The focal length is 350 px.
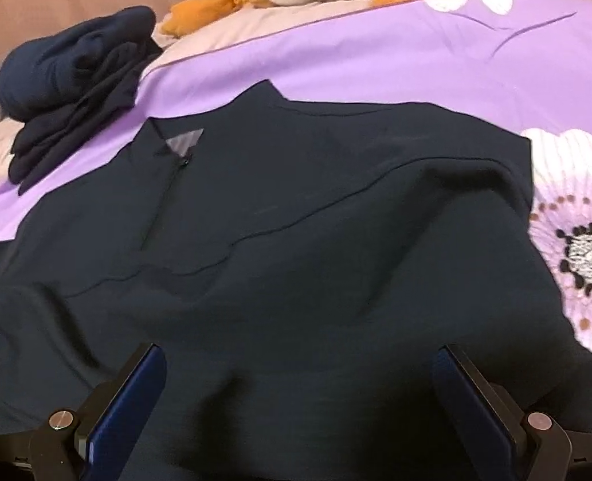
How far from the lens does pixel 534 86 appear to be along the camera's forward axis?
25.8cm

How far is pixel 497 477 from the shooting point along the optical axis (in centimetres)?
5.9

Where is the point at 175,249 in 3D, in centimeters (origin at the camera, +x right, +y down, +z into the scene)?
(-8.4, 0.6, 23.6)

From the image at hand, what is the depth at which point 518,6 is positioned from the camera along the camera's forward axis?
0.304m

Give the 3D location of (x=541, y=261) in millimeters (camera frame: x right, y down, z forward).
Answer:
(106, 9, 125)

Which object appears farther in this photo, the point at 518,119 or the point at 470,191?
the point at 518,119

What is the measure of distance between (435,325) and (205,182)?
8.32 inches

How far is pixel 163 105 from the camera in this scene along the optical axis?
426 millimetres

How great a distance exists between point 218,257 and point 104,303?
0.092 metres

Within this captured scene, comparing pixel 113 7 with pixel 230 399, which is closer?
pixel 230 399

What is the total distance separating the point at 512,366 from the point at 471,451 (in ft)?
0.151

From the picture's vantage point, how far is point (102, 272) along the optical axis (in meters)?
0.242

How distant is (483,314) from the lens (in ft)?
0.400

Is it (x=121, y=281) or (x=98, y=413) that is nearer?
(x=98, y=413)

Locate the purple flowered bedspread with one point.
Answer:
(587, 45)

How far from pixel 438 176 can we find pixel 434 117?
0.098 metres

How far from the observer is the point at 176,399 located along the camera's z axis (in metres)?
0.151

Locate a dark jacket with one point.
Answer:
(301,223)

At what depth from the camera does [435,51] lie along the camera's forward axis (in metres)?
0.336
